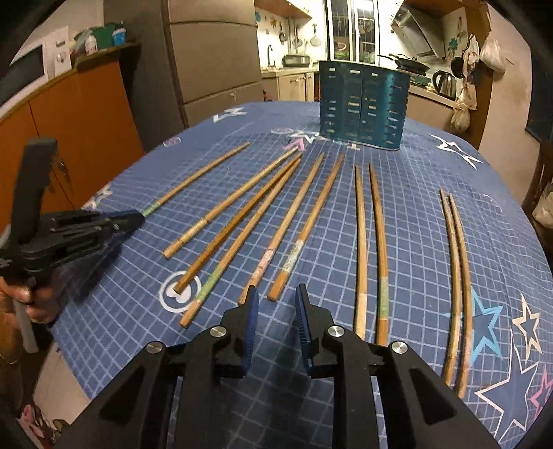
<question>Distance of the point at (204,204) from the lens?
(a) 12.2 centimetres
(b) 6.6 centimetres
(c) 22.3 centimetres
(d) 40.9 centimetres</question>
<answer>c</answer>
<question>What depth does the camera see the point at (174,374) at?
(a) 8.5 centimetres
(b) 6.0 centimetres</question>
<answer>b</answer>
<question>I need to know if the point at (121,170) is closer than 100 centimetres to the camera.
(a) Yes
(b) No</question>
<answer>a</answer>
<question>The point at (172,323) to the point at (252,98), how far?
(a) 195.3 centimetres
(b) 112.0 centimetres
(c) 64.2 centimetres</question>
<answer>b</answer>
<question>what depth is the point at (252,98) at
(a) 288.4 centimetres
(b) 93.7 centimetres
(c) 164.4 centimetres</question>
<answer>b</answer>
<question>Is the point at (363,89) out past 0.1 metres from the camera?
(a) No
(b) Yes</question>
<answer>b</answer>
